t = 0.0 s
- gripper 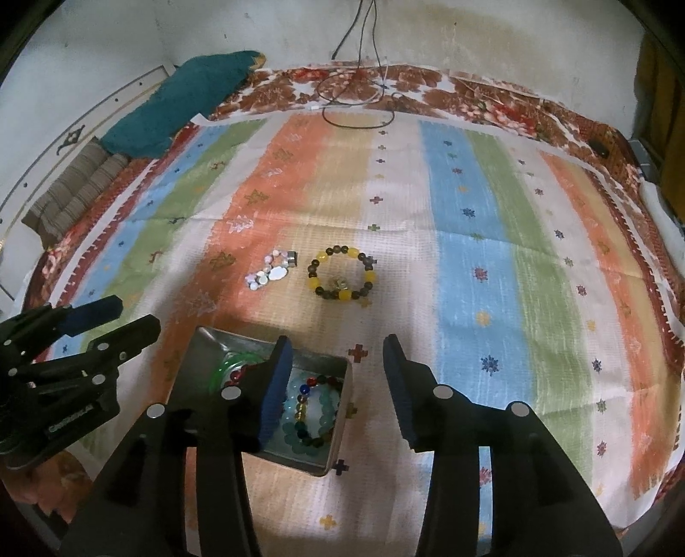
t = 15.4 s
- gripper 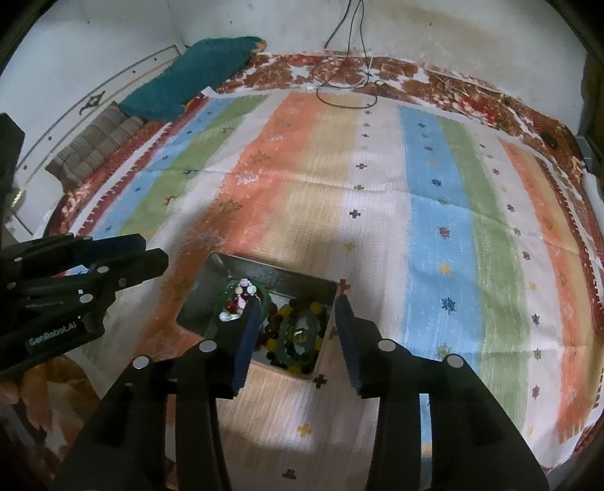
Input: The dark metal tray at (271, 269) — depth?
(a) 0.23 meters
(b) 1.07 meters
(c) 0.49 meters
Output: a
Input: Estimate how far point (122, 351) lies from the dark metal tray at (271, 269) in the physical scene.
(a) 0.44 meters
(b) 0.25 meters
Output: b
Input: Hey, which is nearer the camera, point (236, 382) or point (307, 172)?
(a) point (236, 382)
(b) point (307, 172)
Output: a
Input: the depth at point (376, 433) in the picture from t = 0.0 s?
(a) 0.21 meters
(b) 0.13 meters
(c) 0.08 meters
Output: a
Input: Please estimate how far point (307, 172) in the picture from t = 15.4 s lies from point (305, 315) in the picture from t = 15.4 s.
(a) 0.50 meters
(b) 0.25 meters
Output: b
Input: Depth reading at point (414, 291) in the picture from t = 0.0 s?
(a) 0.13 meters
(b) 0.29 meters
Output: b
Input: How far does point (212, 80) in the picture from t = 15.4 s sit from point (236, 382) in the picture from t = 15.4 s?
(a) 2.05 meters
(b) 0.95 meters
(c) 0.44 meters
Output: b
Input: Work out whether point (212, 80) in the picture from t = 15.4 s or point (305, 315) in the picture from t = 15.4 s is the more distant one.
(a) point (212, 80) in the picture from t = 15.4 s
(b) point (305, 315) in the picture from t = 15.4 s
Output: a
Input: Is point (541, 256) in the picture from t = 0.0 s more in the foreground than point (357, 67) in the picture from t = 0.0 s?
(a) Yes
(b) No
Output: a
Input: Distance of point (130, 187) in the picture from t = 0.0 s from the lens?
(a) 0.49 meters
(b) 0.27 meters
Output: a
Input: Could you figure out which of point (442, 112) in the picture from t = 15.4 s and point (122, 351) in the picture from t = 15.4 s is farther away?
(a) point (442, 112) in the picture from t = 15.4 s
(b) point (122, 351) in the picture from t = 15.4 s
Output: a
